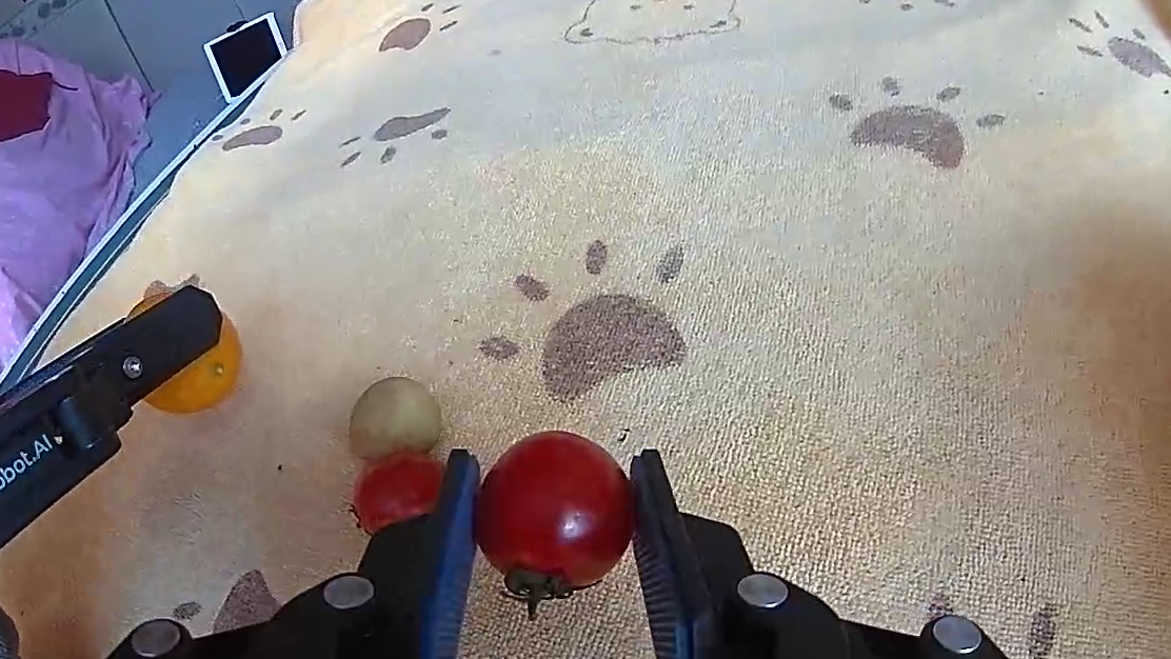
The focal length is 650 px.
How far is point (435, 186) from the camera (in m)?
0.268
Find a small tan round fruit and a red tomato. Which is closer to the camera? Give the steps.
Small tan round fruit: pixel (395, 415), depth ≈ 17.7 cm
Red tomato: pixel (553, 514), depth ≈ 10.5 cm
Comparison: 10.5 < 17.7
Closer to the camera: red tomato
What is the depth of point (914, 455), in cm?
14.4
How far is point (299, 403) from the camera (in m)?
0.218
